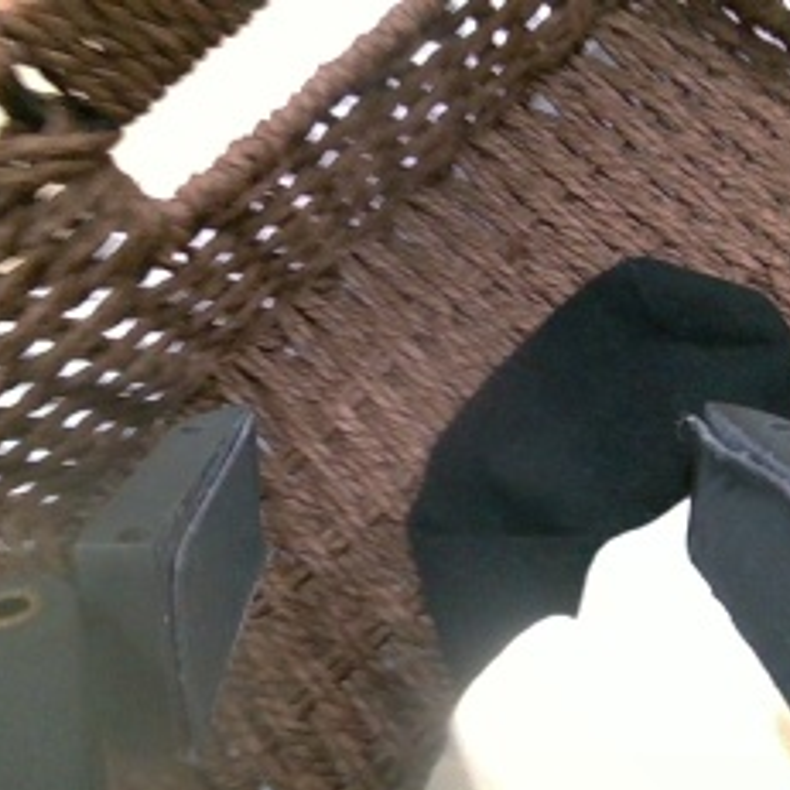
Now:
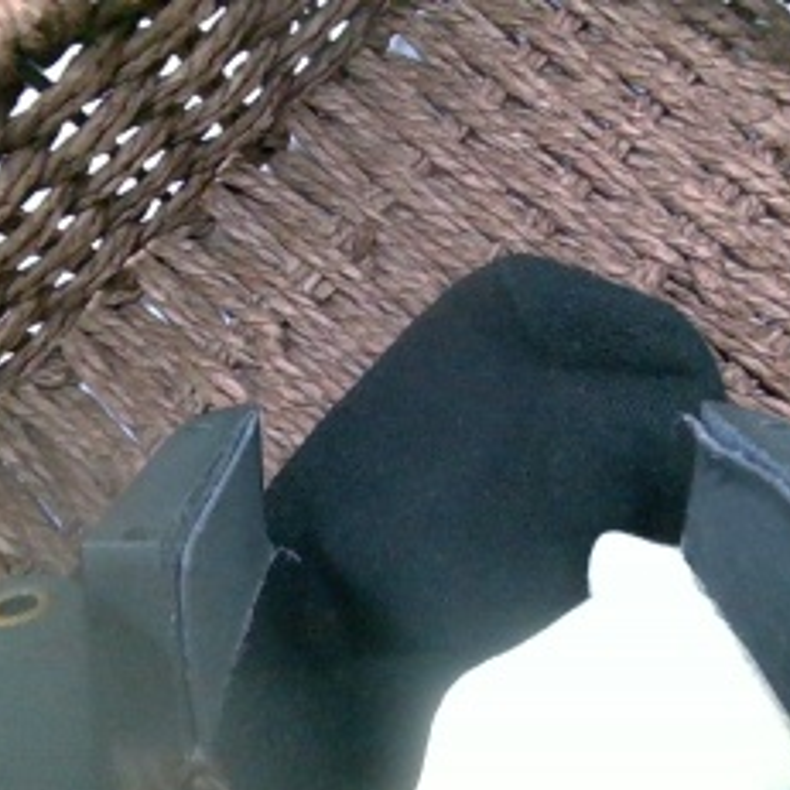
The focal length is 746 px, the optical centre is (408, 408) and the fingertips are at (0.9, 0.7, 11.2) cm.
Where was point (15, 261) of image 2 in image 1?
[279, 247]
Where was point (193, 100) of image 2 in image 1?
[406, 139]
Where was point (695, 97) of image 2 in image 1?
[772, 147]
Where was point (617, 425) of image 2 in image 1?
[715, 385]
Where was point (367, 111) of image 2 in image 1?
[517, 150]
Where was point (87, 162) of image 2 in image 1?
[337, 178]
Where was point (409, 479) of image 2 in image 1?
[536, 436]
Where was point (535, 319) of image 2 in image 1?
[654, 302]
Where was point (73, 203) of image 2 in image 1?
[321, 207]
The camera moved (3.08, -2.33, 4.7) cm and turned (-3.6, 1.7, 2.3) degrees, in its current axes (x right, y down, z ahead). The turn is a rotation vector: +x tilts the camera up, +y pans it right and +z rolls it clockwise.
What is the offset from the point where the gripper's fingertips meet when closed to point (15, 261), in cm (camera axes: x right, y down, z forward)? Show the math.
Same point in image 1: (279, 247)
Lens distortion: small
With the camera's turn undone = (279, 247) rotated by (3.6, -1.7, -2.3) degrees = (246, 202)
Disparity in x = 246 - 15 = 231 px
Pixels from centre = 246 - 408 = -162 px
Depth = (focal length × move right - pixels from centre × move ahead) / disparity = (746 × 3.08 - (-162) × 4.7) / 231 = (2297.68 - (-761.4)) / 231 = 3059.08 / 231 = 13.2 cm
Right of the camera = (x - centre x) × depth / focal length = (15 - 408) × 13.2 / 746 = -7.0 cm
Down from the camera = (y - centre y) × depth / focal length = (261 - 408) × 13.2 / 746 = -2.6 cm
Offset = (right, down, depth) - fingertips = (-7.0, -2.6, 13.2) - (0.9, 0.7, 11.2) = (-7.9, -3.3, 2.0) cm
Between the fingers? no
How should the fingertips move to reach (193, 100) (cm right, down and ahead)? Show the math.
Same point in image 1: (406, 139)
Lens distortion: small
With the camera's turn undone = (406, 139) rotated by (3.6, -1.7, -2.3) degrees = (371, 85)
Disparity in x = 371 - 193 = 178 px
Pixels from centre = 371 - 408 = -37 px
Depth = (focal length × move right - pixels from centre × move ahead) / disparity = (746 × 3.08 - (-37) × 4.7) / 178 = (2297.68 - (-173.9)) / 178 = 2471.58 / 178 = 13.9 cm
Right of the camera = (x - centre x) × depth / focal length = (193 - 408) × 13.9 / 746 = -4.0 cm
Down from the camera = (y - centre y) × depth / focal length = (100 - 408) × 13.9 / 746 = -5.7 cm
Offset = (right, down, depth) - fingertips = (-4.0, -5.7, 13.9) - (0.9, 0.7, 11.2) = (-4.9, -6.4, 2.7) cm
Between the fingers? no
